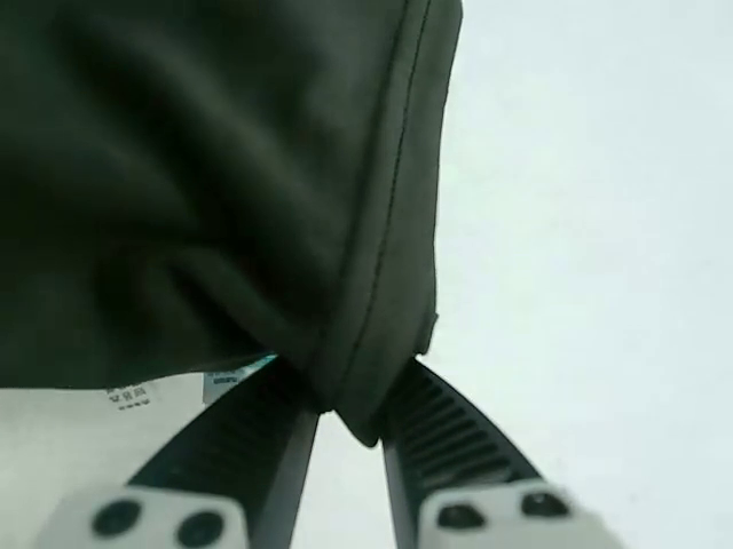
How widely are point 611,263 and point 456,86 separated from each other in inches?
3.75

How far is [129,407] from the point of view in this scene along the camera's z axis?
0.172 meters

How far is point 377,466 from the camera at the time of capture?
7.60 inches

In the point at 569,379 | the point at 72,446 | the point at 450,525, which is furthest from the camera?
the point at 569,379

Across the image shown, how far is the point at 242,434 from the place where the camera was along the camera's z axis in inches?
3.65

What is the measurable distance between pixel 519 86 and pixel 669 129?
71 millimetres

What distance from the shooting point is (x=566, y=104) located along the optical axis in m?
0.204

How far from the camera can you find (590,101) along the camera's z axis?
0.207 m

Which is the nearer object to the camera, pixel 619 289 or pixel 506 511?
pixel 506 511

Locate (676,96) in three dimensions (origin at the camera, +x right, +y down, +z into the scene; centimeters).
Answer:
(12.5, -7.5, 21.7)

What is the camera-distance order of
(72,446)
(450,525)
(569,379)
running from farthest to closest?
(569,379)
(72,446)
(450,525)

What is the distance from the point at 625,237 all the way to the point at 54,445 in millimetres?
223

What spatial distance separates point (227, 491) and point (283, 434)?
0.016 meters

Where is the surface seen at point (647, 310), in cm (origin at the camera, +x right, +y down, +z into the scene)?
(11.3, 1.5, 21.8)

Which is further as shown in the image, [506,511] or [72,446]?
[72,446]

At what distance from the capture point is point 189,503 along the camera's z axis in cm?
7.3

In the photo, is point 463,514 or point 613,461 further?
point 613,461

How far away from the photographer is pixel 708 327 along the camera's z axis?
227 mm

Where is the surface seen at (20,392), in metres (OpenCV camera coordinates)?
(-0.114, 0.038, 0.164)

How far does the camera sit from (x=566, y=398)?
8.24 inches

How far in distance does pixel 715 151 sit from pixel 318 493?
215 mm

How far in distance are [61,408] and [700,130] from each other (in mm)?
266

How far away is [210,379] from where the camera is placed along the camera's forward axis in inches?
6.94
